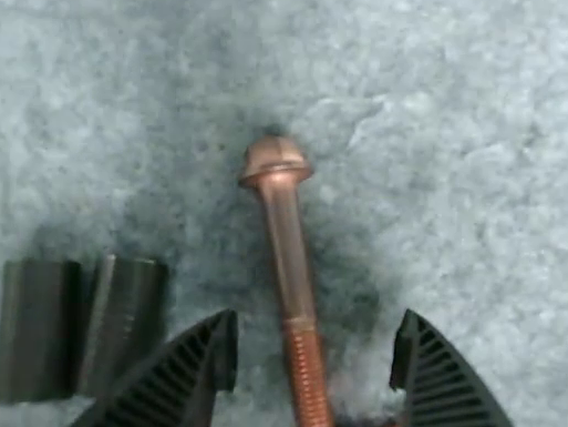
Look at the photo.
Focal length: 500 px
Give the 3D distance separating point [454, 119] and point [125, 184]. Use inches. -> 3.7 in
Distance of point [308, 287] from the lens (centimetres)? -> 12.2 cm
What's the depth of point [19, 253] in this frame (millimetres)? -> 132 mm
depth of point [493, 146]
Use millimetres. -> 140 mm
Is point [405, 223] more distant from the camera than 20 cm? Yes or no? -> No
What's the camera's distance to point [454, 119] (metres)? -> 0.142 m
